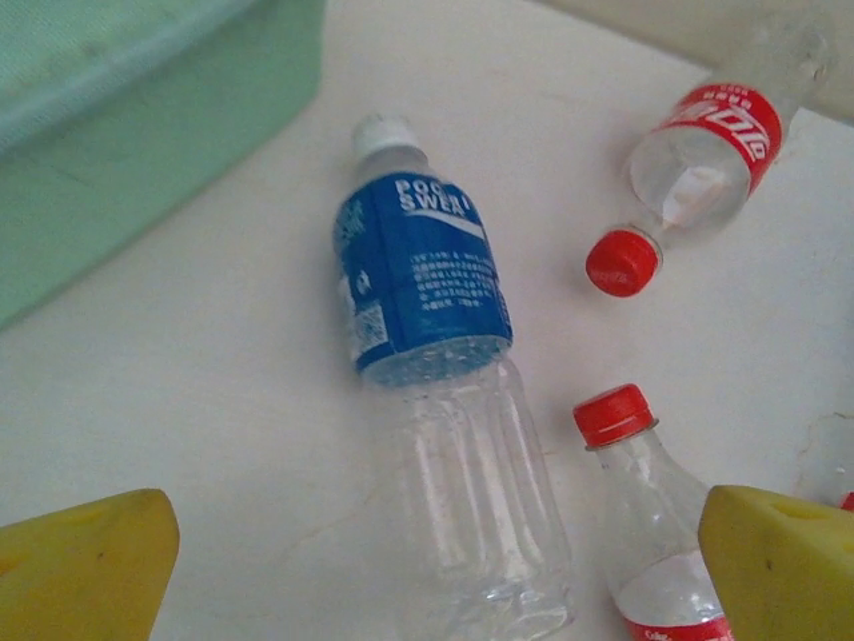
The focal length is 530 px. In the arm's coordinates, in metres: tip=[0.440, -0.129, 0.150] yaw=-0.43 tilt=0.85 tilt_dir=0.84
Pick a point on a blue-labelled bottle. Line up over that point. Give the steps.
Blue-labelled bottle: at (475, 554)
Spot straight below the gripper: (335, 515)
Offset right in the picture ~ 0.060 m
Offset up in the picture ~ -0.016 m
Picture right, in the arm's axes = (cos(yaw), sin(yaw)) = (cos(-0.43), sin(-0.43)) = (0.909, -0.417)
Picture up, in the arm's axes = (-sin(yaw), cos(yaw)) = (0.417, 0.909)
Move = offset right * picture right + offset up * picture up = 0.060 * (0.909, -0.417) + (-0.016) * (0.417, 0.909) = (0.048, -0.040) m
Goal = tip + move = (0.440, -0.129) + (0.048, -0.040) = (0.488, -0.169) m
Distance to move = sqrt(0.048**2 + (-0.040)**2) = 0.062 m
Lined up to begin with (within 0.02 m)? 0.062 >= 0.02, so no
